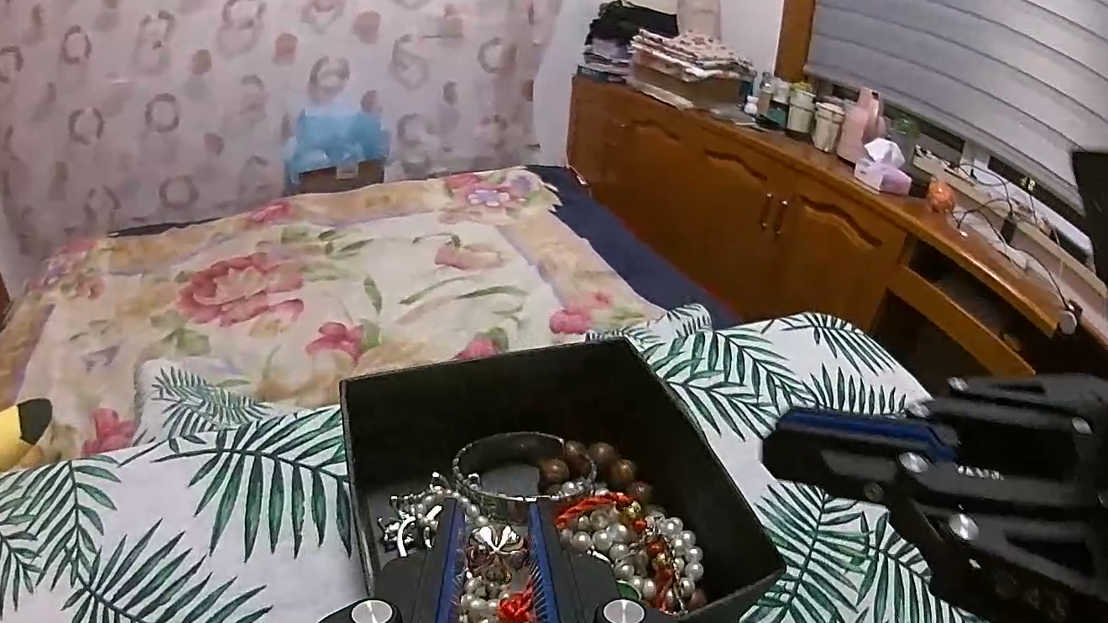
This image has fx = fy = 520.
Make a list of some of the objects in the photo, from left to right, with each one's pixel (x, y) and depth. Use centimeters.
1. silver bangle: [484, 453]; 23.3 cm
2. folded cloth stack: [688, 70]; 132.1 cm
3. wooden cabinet: [838, 257]; 106.4 cm
4. pink bottle: [863, 123]; 102.9 cm

